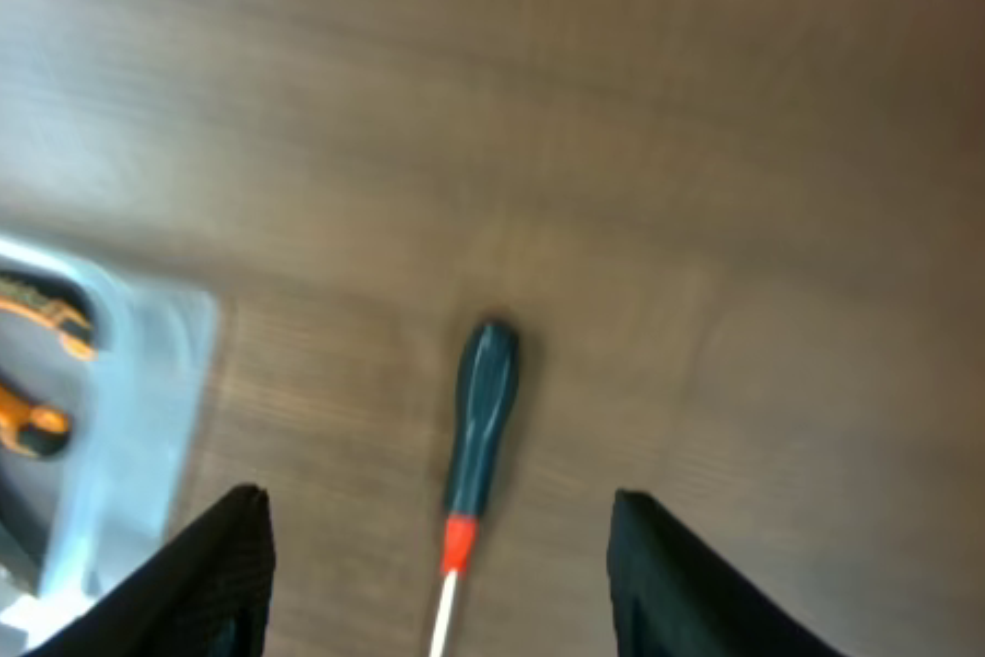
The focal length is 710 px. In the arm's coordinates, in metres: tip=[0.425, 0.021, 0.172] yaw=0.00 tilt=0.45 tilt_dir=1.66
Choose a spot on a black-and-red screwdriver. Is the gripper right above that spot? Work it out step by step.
Black-and-red screwdriver: at (489, 353)
Spot straight below the gripper: (464, 362)
Error right in the image ≈ 0.010 m
Error up in the image ≈ 0.003 m
Image right, in the arm's axes = (cos(yaw), sin(yaw)) = (cos(0.00), sin(0.00)) = (1.000, 0.000)
Image up, in the arm's axes = (-sin(yaw), cos(yaw)) = (0.000, 1.000)
Move = error right · image right + error up · image up = 0.010 · (1.000, 0.000) + 0.003 · (0.000, 1.000) = (0.010, 0.003) m
Target = tip + move = (0.425, 0.021) + (0.010, 0.003) = (0.435, 0.024) m
Length of the move = √(0.010² + 0.003²) = 0.010 m
Lined up (within 0.02 m)? 0.010 < 0.02, so yes
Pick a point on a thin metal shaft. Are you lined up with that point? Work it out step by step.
Thin metal shaft: at (452, 579)
Spot straight below the gripper: (464, 362)
Error right in the image ≈ -0.004 m
Error up in the image ≈ -0.087 m
Image right, in the arm's axes = (cos(yaw), sin(yaw)) = (cos(0.00), sin(0.00)) = (1.000, 0.000)
Image up, in the arm's axes = (-sin(yaw), cos(yaw)) = (0.000, 1.000)
Move = error right · image right + error up · image up = -0.004 · (1.000, 0.000) + (-0.087) · (0.000, 1.000) = (-0.004, -0.087) m
Target = tip + move = (0.425, 0.021) + (-0.004, -0.087) = (0.421, -0.066) m
Length of the move = √((-0.004)² + (-0.087)²) = 0.087 m
Lined up (within 0.02 m)? 0.087 ≥ 0.02, so no
